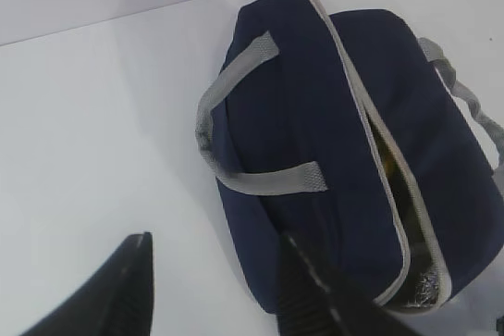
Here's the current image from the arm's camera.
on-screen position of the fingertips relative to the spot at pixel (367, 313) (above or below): above
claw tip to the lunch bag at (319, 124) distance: 0.17 metres
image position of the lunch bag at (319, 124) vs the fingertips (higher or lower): higher
